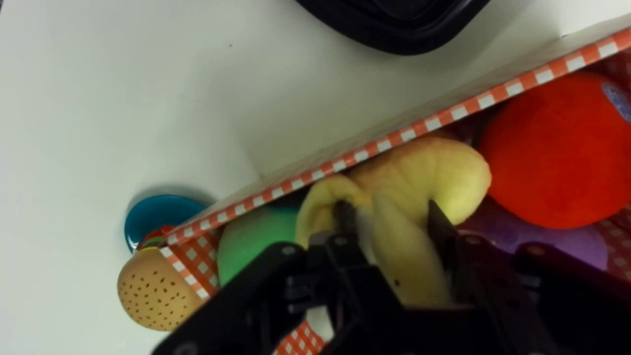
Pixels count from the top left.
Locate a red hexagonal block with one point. Red hexagonal block not visible.
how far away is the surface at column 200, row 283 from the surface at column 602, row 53 19.7 cm.
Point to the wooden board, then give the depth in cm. Not visible.
